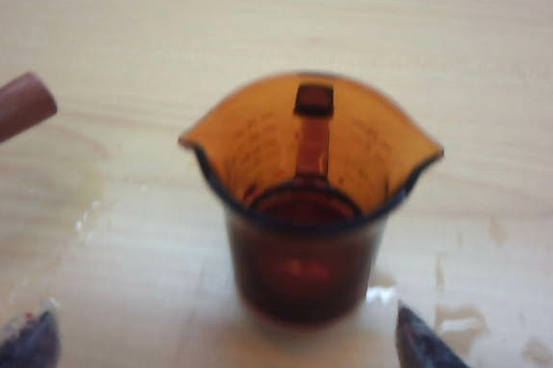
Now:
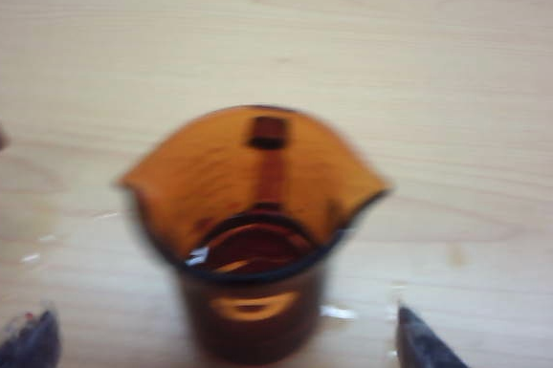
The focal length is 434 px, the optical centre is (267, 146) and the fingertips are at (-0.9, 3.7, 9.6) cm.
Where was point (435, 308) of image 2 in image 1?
[479, 280]
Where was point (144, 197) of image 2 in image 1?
[205, 155]
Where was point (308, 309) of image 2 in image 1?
[358, 273]
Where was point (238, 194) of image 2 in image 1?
[285, 162]
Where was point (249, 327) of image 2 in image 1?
[300, 286]
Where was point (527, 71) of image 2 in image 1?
out of view
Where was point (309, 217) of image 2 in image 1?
[354, 186]
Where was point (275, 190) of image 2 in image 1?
[320, 159]
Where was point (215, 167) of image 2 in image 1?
[265, 133]
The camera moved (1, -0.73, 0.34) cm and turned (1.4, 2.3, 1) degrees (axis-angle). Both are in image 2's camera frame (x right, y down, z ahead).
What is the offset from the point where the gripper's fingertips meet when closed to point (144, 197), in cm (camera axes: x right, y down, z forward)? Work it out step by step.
In image 1: (205, 155)
Lens distortion: small
Corrected for the turn = (205, 155) rotated by (-1.4, -2.3, -1) degrees = (187, 167)
Parallax in x = 187 - 144 = 43 px
Pixels from centre = 187 - 267 = -80 px
Depth = (focal length × move right - pixels from centre × move ahead) / parallax = (434 × 1 - (-80) × 0.34) / 43 = (434 - (-27.2)) / 43 = 461.2 / 43 = 10.7 cm
Right of the camera = (x - centre x) × depth / focal length = (144 - 267) × 10.7 / 434 = -3.0 cm
Down from the camera = (y - centre y) × depth / focal length = (197 - 146) × 10.7 / 434 = 1.3 cm
From the fingertips = (right, down, depth) - fingertips = (-3.0, 1.3, 10.7) - (-0.9, 3.7, 9.6) = (-2.1, -2.4, 1.1) cm
Between the fingers? no
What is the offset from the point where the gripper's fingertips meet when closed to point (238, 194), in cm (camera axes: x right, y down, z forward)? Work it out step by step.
In image 1: (285, 162)
Lens distortion: small
Corrected for the turn = (285, 162) rotated by (-1.4, -2.3, -1) degrees = (268, 172)
Parallax in x = 268 - 238 = 30 px
Pixels from centre = 268 - 267 = 1 px
Depth = (focal length × move right - pixels from centre × move ahead) / parallax = (434 × 1 - 1 × 0.34) / 30 = (434 - 0.34) / 30 = 433.66 / 30 = 14.5 cm
Right of the camera = (x - centre x) × depth / focal length = (238 - 267) × 14.5 / 434 = -1.0 cm
Down from the camera = (y - centre y) × depth / focal length = (194 - 146) × 14.5 / 434 = 1.6 cm
From the fingertips = (right, down, depth) - fingertips = (-1.0, 1.6, 14.5) - (-0.9, 3.7, 9.6) = (-0.1, -2.1, 4.9) cm
Between the fingers? no
